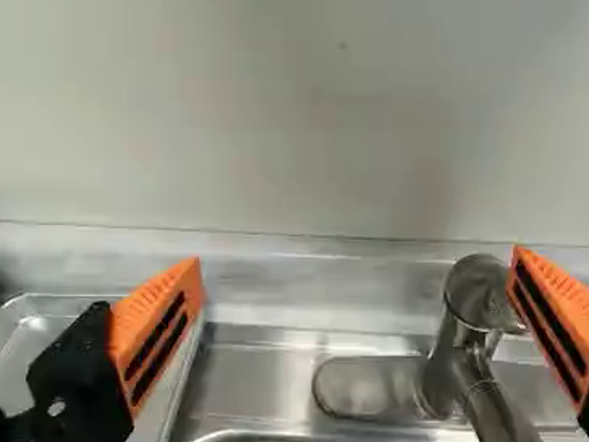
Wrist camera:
What's the distance to the spot at <316, 119> from the camera position?
=> About 0.303 metres from the camera.
What is the distance between the spot at <387, 319> and the spot at <72, 70>, measured point to point?
=> Approximately 0.376 metres.
How much extra depth does the spot at <314, 387> have over the spot at <72, 70>?
=> Something like 0.090 metres.
What's the z-distance of the spot at <387, 319> from the camera?
=> 0.437 metres, roughly.
Work out whether the spot at <440, 271> or the spot at <146, 391> is the more distant one.
=> It's the spot at <440, 271>.
Could you check if the spot at <230, 136> is closer to the camera than 0.13 metres? (yes/no)
=> no
What distance is there between the spot at <146, 391> and the spot at <314, 387>?
=> That's roughly 0.279 metres.
